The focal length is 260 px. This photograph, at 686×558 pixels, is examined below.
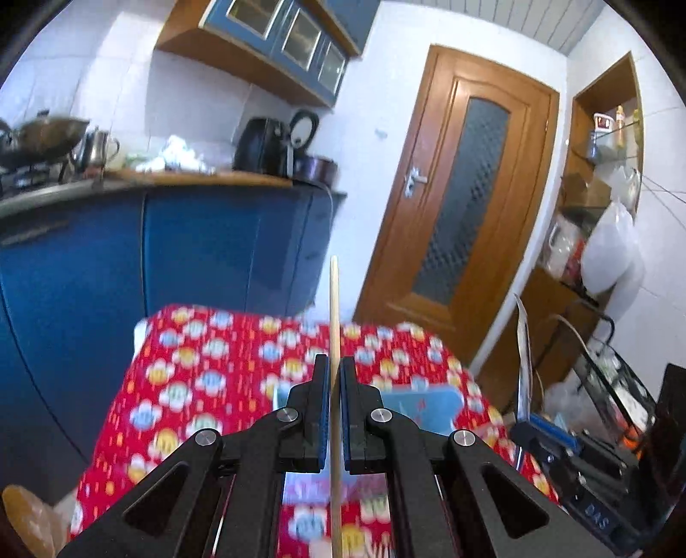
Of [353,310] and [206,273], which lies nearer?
[206,273]

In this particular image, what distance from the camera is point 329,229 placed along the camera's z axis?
5.162 feet

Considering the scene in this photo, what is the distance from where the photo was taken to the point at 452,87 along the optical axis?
107.3 centimetres

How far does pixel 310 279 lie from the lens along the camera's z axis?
1601 millimetres

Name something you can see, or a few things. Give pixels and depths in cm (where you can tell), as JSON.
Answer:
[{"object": "red cloth", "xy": [206, 378], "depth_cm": 30.5}, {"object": "thin wooden chopstick", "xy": [334, 309]}, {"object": "brown door", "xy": [463, 215], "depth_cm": 131.9}, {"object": "blue cupboards", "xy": [193, 249], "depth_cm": 65.7}]

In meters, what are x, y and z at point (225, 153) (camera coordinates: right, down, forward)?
(-0.579, -0.727, 1.140)

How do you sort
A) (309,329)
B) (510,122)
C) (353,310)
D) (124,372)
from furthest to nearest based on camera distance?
1. (353,310)
2. (510,122)
3. (124,372)
4. (309,329)

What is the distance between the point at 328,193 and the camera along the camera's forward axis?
1.32 m

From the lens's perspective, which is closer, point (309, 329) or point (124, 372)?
point (309, 329)

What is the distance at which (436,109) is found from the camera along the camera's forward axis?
45.63 inches

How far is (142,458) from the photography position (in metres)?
0.17

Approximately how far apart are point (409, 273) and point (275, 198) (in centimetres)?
91.5

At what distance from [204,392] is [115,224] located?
417mm

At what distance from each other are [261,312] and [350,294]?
2.287 feet

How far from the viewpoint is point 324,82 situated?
1133 millimetres

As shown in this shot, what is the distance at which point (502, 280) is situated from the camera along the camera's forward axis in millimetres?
1338

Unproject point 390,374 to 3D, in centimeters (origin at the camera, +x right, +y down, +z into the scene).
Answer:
(8.7, 13.1, 41.5)

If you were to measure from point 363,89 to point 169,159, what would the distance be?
1.30m
